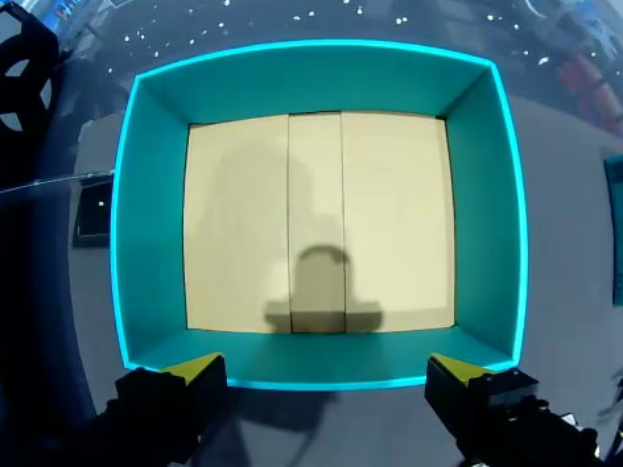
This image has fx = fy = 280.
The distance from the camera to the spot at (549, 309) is 30.8cm.
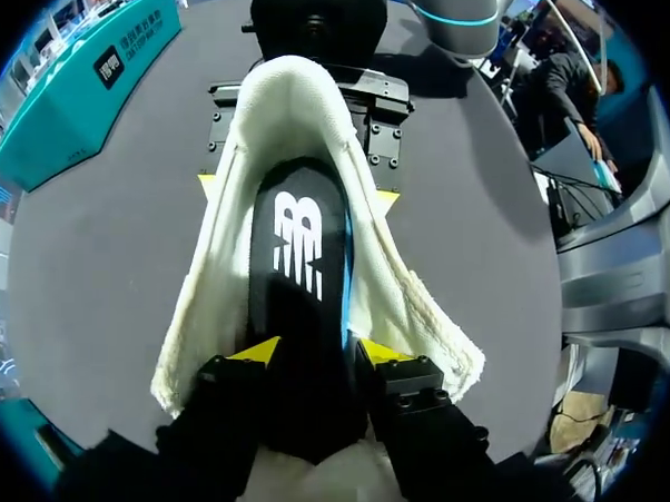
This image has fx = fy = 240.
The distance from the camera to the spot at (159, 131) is 18.2cm.
